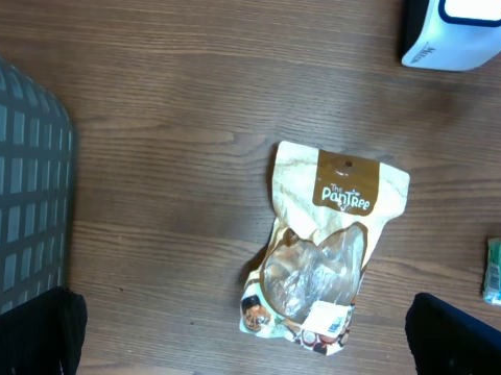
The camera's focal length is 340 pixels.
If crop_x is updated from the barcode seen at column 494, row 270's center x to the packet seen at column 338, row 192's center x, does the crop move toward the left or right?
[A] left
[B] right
A
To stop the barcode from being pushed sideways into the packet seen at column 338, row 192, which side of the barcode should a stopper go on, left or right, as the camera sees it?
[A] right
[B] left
B
